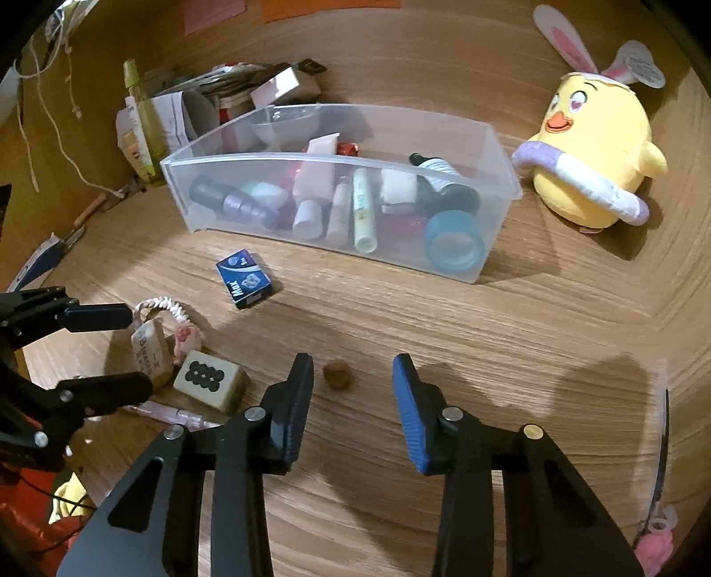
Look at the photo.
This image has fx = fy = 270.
Question: I'd like the distance from the camera to the surface at 138,367. Measure in centimeters.
Answer: 12.4 cm

Question: Is the surface at 298,338 more remote from the camera than the surface at 299,68?
Answer: no

Question: Could you estimate how far the surface at 525,335 is from the camera? Measure in centimeters.
Answer: 14.4 cm

Question: Check whether the surface at 211,243 lies at a greater depth than the surface at 116,334.
Answer: yes

Question: If I'm looking through this camera, how far away is the surface at 271,114? Measure in centimeters.
Answer: 26.5 cm

Question: How far is it from the surface at 138,367 over to the surface at 299,68? Measure in centimeters.
Answer: 37.9 cm

